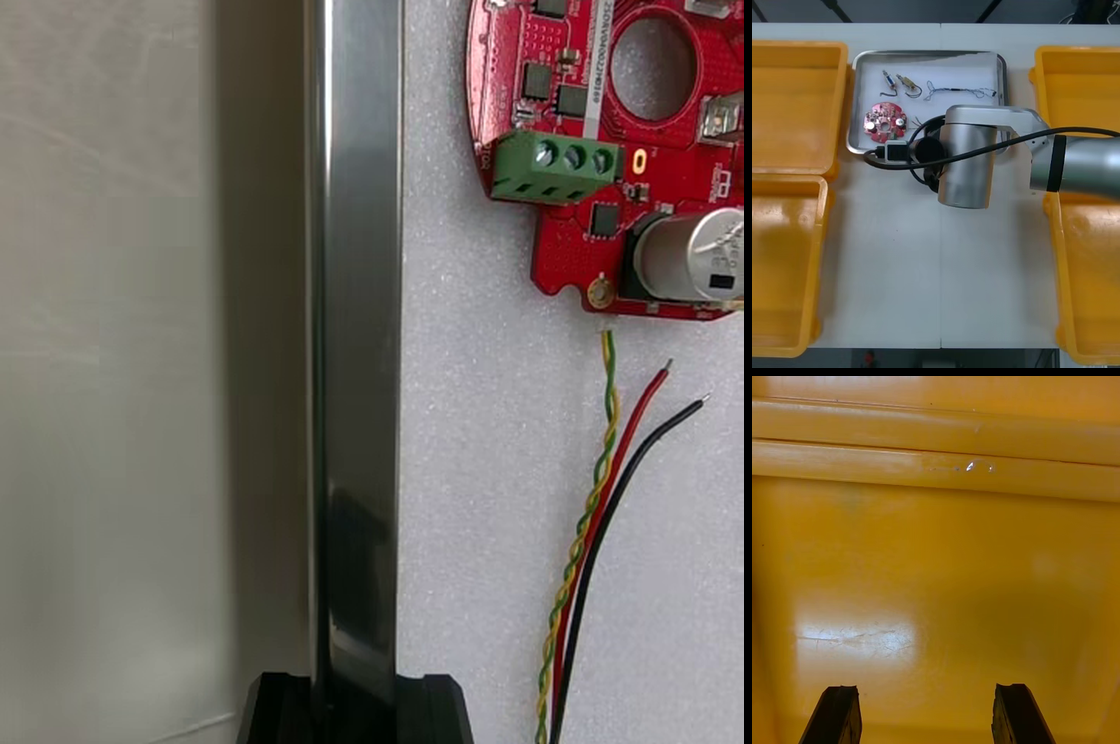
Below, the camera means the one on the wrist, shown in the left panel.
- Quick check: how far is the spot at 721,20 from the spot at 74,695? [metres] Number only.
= 0.188
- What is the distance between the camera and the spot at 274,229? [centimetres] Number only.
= 10.2
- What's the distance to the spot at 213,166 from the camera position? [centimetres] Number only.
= 9.6
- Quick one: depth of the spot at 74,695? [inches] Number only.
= 3.8
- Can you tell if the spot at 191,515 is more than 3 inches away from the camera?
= yes
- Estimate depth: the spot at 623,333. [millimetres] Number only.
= 144
